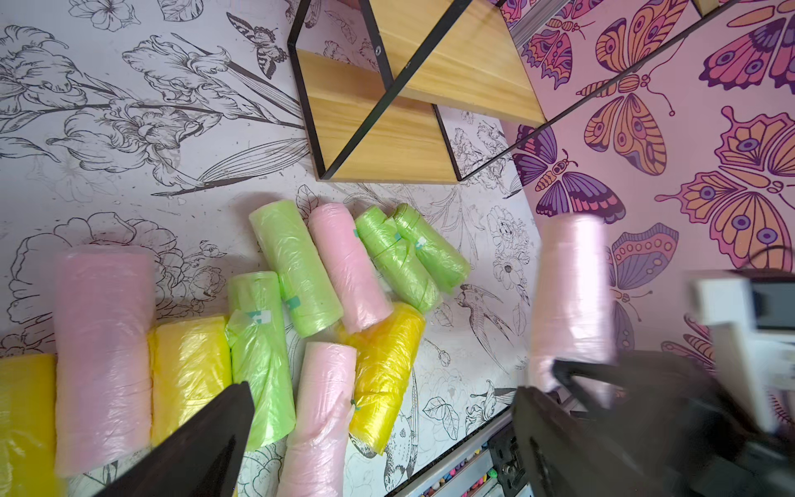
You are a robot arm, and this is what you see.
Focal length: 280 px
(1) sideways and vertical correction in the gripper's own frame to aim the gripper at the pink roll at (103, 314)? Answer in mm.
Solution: left 196 mm, then down 41 mm
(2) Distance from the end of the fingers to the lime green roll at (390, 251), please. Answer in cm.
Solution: 25.9 cm
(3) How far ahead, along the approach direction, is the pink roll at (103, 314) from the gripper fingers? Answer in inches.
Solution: 3.5 in
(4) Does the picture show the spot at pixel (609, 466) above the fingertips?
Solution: no
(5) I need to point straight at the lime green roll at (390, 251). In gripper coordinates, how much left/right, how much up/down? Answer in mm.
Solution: right 7 mm, then down 78 mm
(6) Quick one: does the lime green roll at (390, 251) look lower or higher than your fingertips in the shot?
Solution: higher
